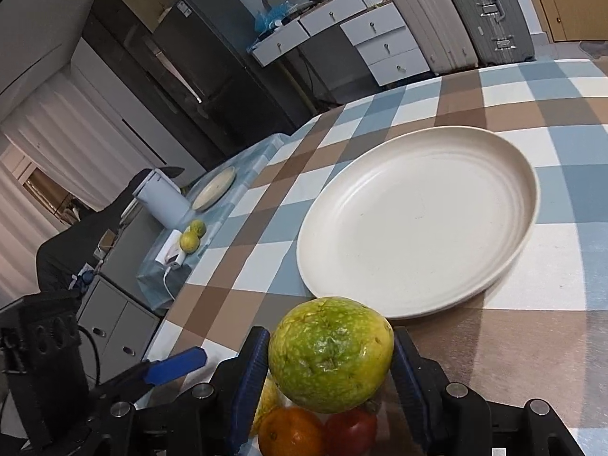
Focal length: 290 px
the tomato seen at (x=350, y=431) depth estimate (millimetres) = 130
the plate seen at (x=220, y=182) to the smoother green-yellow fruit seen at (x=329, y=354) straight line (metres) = 0.93
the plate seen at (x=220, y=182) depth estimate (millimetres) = 900
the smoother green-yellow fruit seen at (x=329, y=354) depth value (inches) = 4
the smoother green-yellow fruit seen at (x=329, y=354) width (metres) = 0.04
